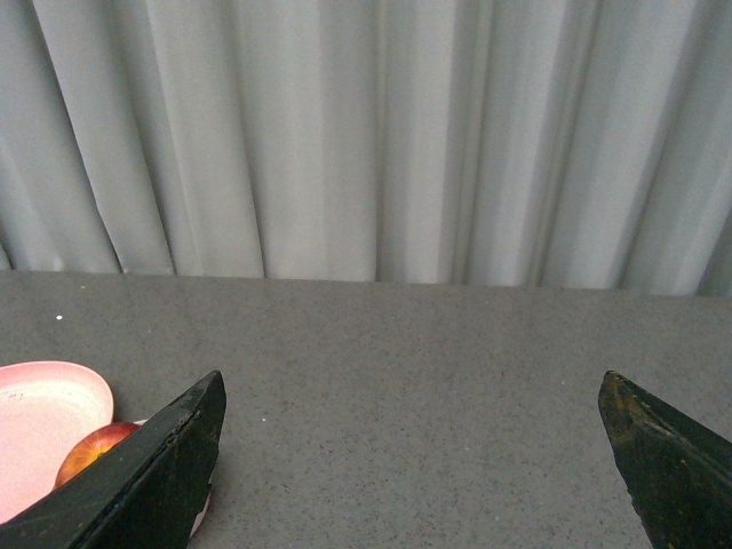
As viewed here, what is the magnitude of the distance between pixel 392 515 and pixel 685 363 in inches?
15.88

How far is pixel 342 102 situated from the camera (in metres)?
0.559

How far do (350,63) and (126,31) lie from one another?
27.6 cm

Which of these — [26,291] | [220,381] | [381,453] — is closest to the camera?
[220,381]

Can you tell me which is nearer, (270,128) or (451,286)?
(270,128)

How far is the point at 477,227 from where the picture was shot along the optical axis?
27.20 inches

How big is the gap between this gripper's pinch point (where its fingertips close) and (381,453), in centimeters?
35.5

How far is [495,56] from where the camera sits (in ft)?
1.855

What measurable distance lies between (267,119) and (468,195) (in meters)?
0.299

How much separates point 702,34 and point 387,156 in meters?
0.396

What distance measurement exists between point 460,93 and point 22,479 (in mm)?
611

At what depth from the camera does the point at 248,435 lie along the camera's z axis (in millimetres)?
445

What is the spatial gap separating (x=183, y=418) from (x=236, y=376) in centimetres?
45.7

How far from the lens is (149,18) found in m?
0.503

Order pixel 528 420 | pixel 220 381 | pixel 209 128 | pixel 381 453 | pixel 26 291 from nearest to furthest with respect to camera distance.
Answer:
pixel 220 381 < pixel 381 453 < pixel 528 420 < pixel 209 128 < pixel 26 291

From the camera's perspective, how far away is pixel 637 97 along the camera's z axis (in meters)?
0.553

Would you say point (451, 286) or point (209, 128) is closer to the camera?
point (209, 128)

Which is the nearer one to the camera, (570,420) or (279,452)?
(279,452)

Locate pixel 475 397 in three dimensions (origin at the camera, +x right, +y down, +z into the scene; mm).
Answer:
(117, 126, 488)

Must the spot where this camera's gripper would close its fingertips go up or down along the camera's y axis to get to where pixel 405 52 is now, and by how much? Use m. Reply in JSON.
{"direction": "up", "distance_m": 0.298}

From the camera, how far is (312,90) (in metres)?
0.551

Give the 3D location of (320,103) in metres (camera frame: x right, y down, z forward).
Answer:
(-0.056, -0.217, 0.556)

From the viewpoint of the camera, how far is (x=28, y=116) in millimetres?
569

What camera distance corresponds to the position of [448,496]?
0.388 metres

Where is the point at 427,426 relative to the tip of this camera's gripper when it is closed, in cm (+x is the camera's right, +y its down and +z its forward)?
(5.3, 12.3, 35.4)

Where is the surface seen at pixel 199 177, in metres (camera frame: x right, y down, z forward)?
(-0.224, -0.137, 0.609)

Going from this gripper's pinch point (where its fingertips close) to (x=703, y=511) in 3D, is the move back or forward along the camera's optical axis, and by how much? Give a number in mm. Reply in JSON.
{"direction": "back", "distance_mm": 28}
